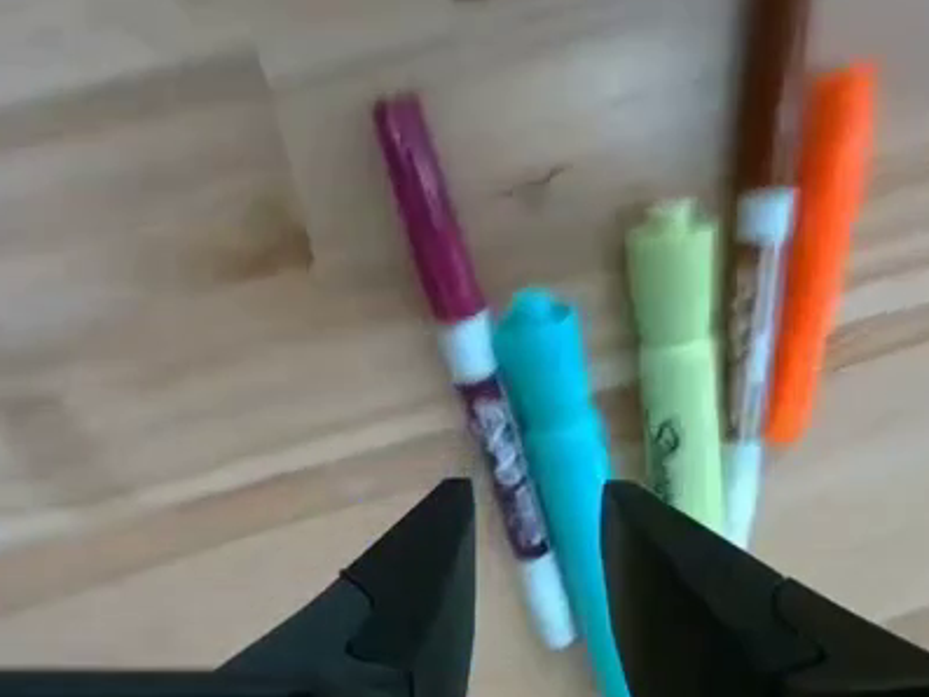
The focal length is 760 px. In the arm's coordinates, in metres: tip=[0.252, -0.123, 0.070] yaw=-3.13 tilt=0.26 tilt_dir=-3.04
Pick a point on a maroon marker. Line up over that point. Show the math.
Maroon marker: pixel (464, 394)
Where the gripper would land: (448, 374)
Error right in the image ≈ 0.003 m
Error up in the image ≈ -0.005 m
Image right, in the arm's axes = (cos(yaw), sin(yaw)) = (cos(-3.13), sin(-3.13)) = (-1.000, -0.012)
Image up, in the arm's axes = (-sin(yaw), cos(yaw)) = (0.012, -1.000)
Move = error right × image right + error up × image up = 0.003 × (-1.000, -0.012) + (-0.005) × (0.012, -1.000) = (-0.003, 0.005) m
Target = tip + move = (0.252, -0.123) + (-0.003, 0.005) = (0.249, -0.118) m
Length of the move = √((-0.003)² + 0.005²) = 0.006 m
Lined up already (within 0.02 m)? 0.006 < 0.02, so yes
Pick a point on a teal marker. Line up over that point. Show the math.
Teal marker: pixel (562, 475)
Where the gripper would land: (448, 374)
Error right in the image ≈ 0.026 m
Error up in the image ≈ -0.025 m
Image right, in the arm's axes = (cos(yaw), sin(yaw)) = (cos(-3.13), sin(-3.13)) = (-1.000, -0.012)
Image up, in the arm's axes = (-sin(yaw), cos(yaw)) = (0.012, -1.000)
Move = error right × image right + error up × image up = 0.026 × (-1.000, -0.012) + (-0.025) × (0.012, -1.000) = (-0.026, 0.025) m
Target = tip + move = (0.252, -0.123) + (-0.026, 0.025) = (0.226, -0.098) m
Length of the move = √((-0.026)² + 0.025²) = 0.036 m
Lined up already (within 0.02 m)? 0.036 ≥ 0.02, so no
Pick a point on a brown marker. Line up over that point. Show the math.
Brown marker: pixel (764, 171)
Where the gripper would land: (448, 374)
Error right in the image ≈ 0.072 m
Error up in the image ≈ 0.044 m
Image right, in the arm's axes = (cos(yaw), sin(yaw)) = (cos(-3.13), sin(-3.13)) = (-1.000, -0.012)
Image up, in the arm's axes = (-sin(yaw), cos(yaw)) = (0.012, -1.000)
Move = error right × image right + error up × image up = 0.072 × (-1.000, -0.012) + 0.044 × (0.012, -1.000) = (-0.071, -0.045) m
Target = tip + move = (0.252, -0.123) + (-0.071, -0.045) = (0.181, -0.168) m
Length of the move = √((-0.071)² + (-0.045)²) = 0.084 m
Lined up already (within 0.02 m)? 0.084 ≥ 0.02, so no
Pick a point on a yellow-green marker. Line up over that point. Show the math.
Yellow-green marker: pixel (677, 361)
Where the gripper would land: (448, 374)
Error right in the image ≈ 0.051 m
Error up in the image ≈ 0.002 m
Image right, in the arm's axes = (cos(yaw), sin(yaw)) = (cos(-3.13), sin(-3.13)) = (-1.000, -0.012)
Image up, in the arm's axes = (-sin(yaw), cos(yaw)) = (0.012, -1.000)
Move = error right × image right + error up × image up = 0.051 × (-1.000, -0.012) + 0.002 × (0.012, -1.000) = (-0.051, -0.003) m
Target = tip + move = (0.252, -0.123) + (-0.051, -0.003) = (0.201, -0.126) m
Length of the move = √((-0.051)² + (-0.003)²) = 0.051 m
Lined up already (within 0.02 m)? 0.051 ≥ 0.02, so no
